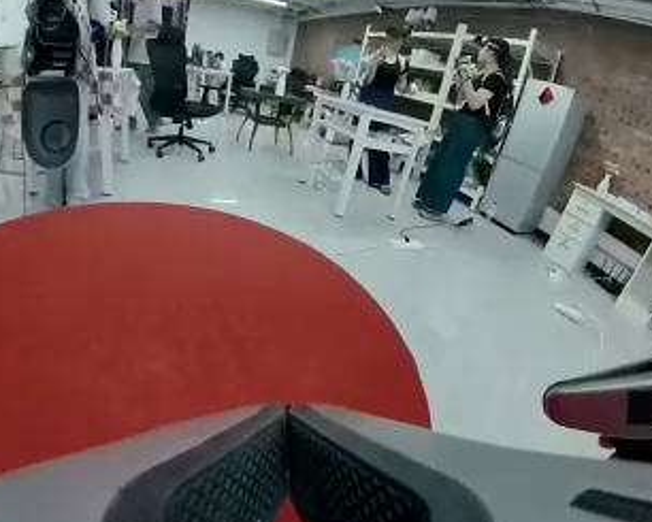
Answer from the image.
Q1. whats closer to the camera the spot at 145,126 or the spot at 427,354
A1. spot at 427,354

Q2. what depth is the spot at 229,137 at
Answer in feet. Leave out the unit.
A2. 11.6

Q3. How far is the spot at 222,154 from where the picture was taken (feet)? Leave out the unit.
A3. 9.4

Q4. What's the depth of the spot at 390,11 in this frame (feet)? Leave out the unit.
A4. 13.8

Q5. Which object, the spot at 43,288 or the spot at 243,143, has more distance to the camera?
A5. spot at 243,143

